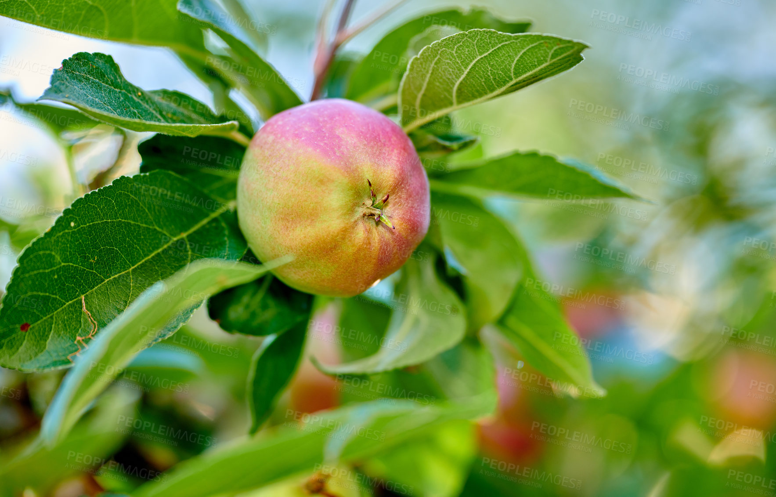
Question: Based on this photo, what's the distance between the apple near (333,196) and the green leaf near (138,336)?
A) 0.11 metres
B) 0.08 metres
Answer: B

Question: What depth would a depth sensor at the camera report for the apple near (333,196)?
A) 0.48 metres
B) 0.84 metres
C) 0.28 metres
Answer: C

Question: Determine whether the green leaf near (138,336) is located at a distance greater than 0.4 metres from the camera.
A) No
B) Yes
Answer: A

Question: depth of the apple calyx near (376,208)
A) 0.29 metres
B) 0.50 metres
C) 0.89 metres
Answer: A

